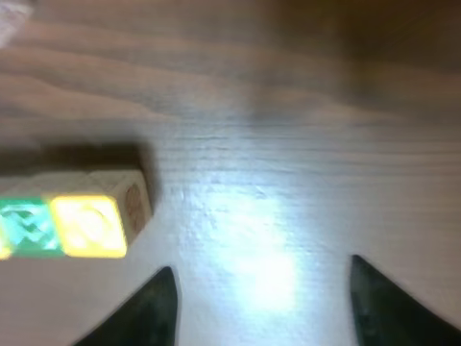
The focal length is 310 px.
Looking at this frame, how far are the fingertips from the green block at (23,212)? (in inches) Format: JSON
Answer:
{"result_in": 4.5}
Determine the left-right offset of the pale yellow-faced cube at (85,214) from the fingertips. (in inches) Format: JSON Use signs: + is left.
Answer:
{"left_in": 2.9}
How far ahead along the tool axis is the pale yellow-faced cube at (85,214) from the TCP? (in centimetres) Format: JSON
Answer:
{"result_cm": 4.4}
